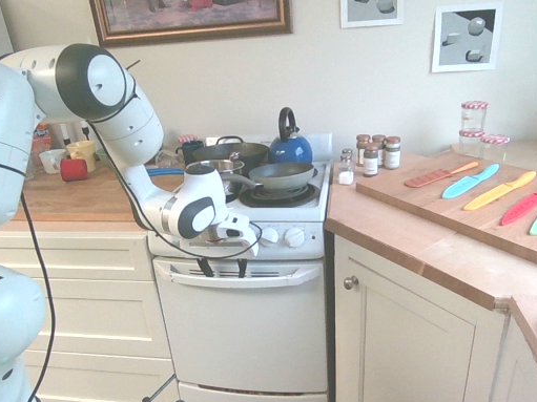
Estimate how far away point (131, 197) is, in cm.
89.0
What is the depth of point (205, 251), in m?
1.056
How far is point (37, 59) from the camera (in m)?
0.550
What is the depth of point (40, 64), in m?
0.545
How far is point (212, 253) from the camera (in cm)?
105.5
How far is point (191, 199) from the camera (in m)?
0.888
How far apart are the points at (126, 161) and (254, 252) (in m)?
0.409
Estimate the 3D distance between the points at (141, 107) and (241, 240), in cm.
43.5
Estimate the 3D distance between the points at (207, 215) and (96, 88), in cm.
41.6
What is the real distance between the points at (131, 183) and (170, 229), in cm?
12.7
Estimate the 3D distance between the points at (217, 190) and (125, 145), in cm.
27.6
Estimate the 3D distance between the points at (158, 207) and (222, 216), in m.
0.157
